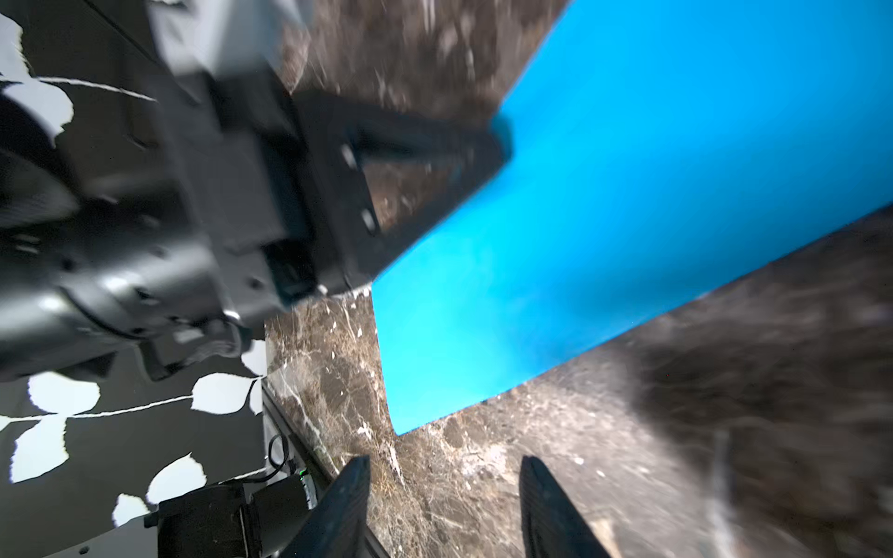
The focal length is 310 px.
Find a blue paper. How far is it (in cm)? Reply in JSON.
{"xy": [699, 119], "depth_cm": 9.0}
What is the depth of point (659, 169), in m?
0.098
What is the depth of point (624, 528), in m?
0.114
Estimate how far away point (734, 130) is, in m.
0.085
